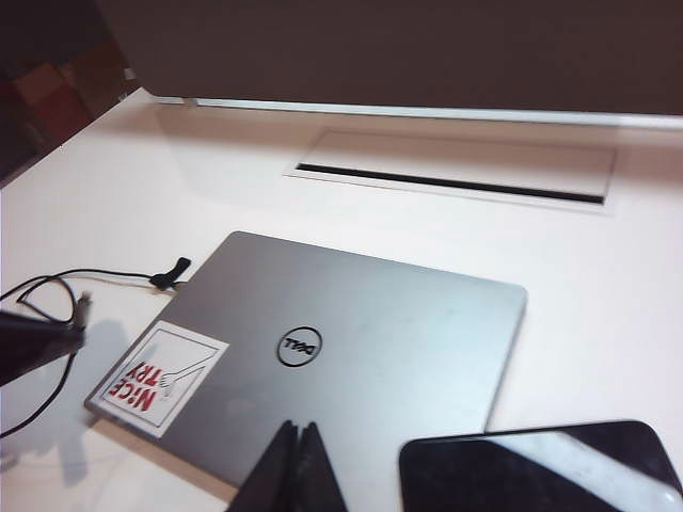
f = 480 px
[request] Looking at this photo, what's the depth of the phone at x=545, y=469?
[reply] 30.5 cm
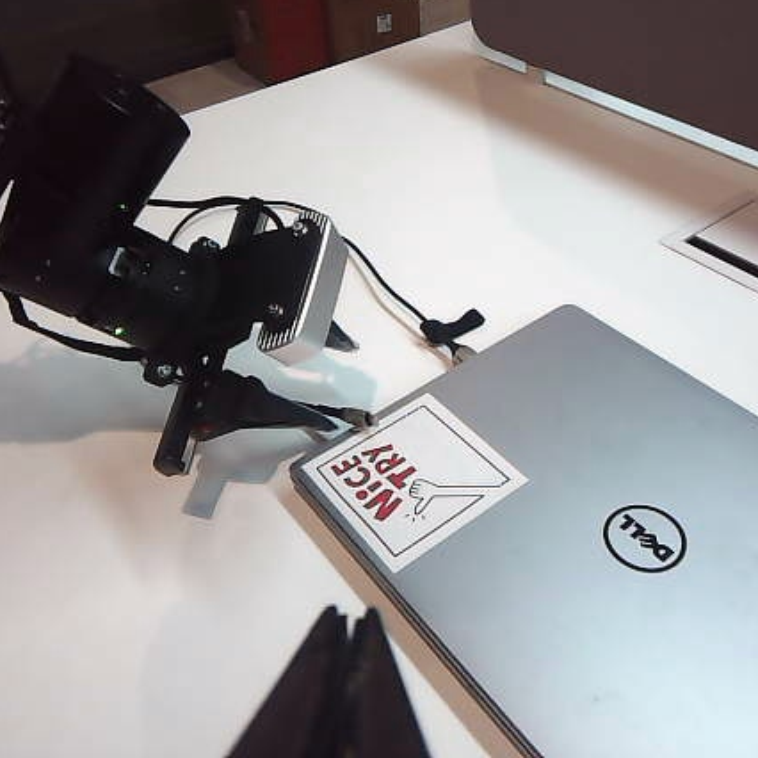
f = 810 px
[request] Looking at this photo, what's the depth of the sticker at x=411, y=481?
[reply] 44.2 cm
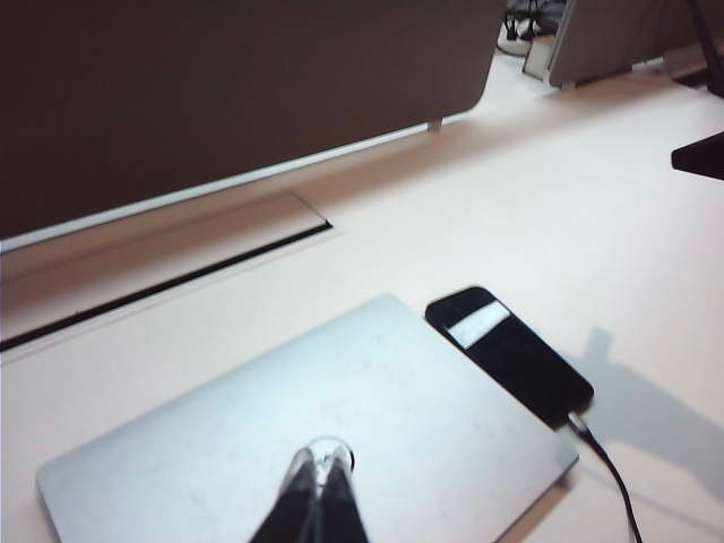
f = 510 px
[request] Looking at this photo, what's the depth of the phone at x=509, y=352?
[reply] 48.4 cm
